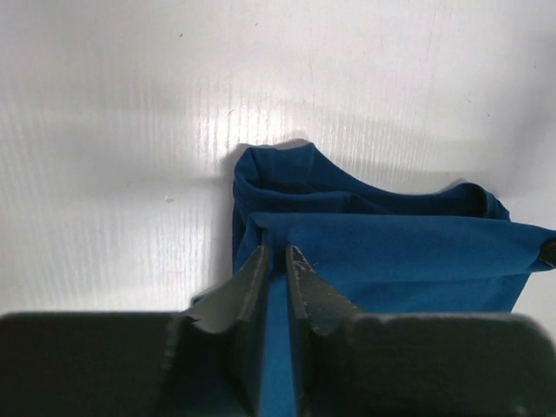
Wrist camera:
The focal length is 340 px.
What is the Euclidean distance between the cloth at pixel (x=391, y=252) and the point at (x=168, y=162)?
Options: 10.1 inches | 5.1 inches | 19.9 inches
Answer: 5.1 inches
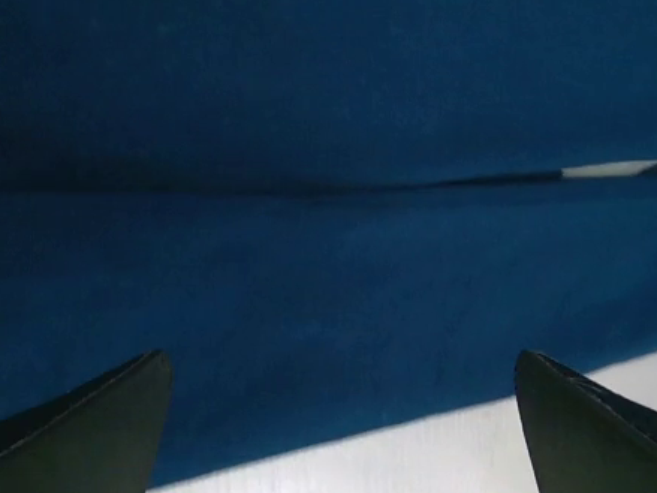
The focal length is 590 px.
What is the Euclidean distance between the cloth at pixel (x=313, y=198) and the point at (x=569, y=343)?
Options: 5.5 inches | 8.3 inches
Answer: 5.5 inches
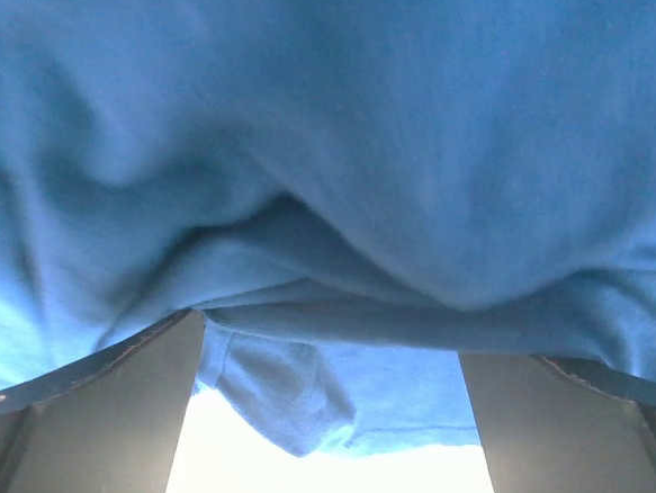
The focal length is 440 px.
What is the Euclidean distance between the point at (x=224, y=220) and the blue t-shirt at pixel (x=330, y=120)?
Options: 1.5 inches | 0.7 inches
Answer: 1.5 inches
